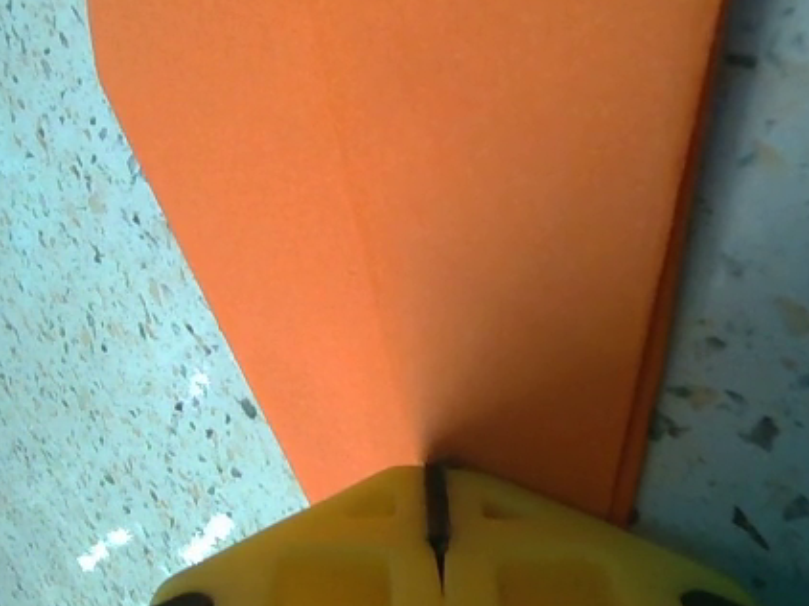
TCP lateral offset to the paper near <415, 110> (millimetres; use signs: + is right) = -4
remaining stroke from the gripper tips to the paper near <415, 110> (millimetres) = 6
